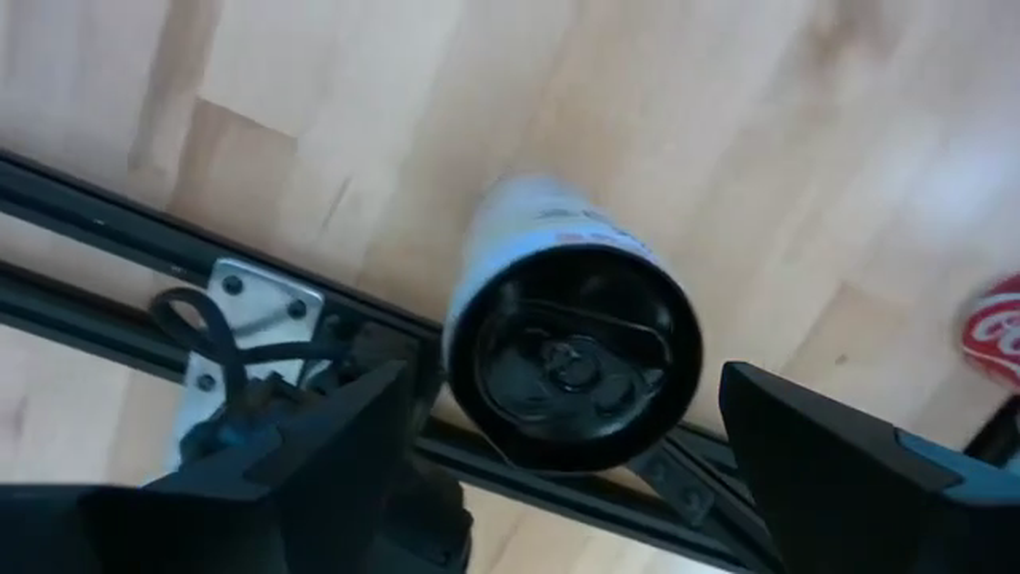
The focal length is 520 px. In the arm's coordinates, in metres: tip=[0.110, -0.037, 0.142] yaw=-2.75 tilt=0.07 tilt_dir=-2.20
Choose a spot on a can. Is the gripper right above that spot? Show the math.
Can: at (571, 334)
Going straight down, the gripper lands at: (561, 378)
Offset right in the image ~ 0.002 m
Offset up in the image ~ 0.010 m
Image right, in the arm's axes = (cos(yaw), sin(yaw)) = (cos(-2.75), sin(-2.75)) = (-0.924, -0.382)
Image up, in the arm's axes = (-sin(yaw), cos(yaw)) = (0.382, -0.924)
Move = offset right * image right + offset up * image up = 0.002 * (-0.924, -0.382) + 0.010 * (0.382, -0.924) = (0.002, -0.010) m
Goal = tip + move = (0.110, -0.037) + (0.002, -0.010) = (0.112, -0.047) m
Length of the move = sqrt(0.002**2 + (-0.010)**2) = 0.010 m
Lined up (within 0.02 m)? 0.010 < 0.02, so yes
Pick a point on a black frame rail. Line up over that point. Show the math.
Black frame rail: at (61, 204)
Going straight down, the gripper lands at: (561, 378)
Offset right in the image ~ -0.205 m
Offset up in the image ~ 0.020 m
Image right, in the arm's axes = (cos(yaw), sin(yaw)) = (cos(-2.75), sin(-2.75)) = (-0.924, -0.382)
Image up, in the arm's axes = (-sin(yaw), cos(yaw)) = (0.382, -0.924)
Move = offset right * image right + offset up * image up = -0.205 * (-0.924, -0.382) + 0.020 * (0.382, -0.924) = (0.197, 0.060) m
Goal = tip + move = (0.110, -0.037) + (0.197, 0.060) = (0.307, 0.023) m
Length of the move = sqrt(0.197**2 + 0.060**2) = 0.206 m
Already lined up (within 0.02 m)? 0.206 >= 0.02, so no
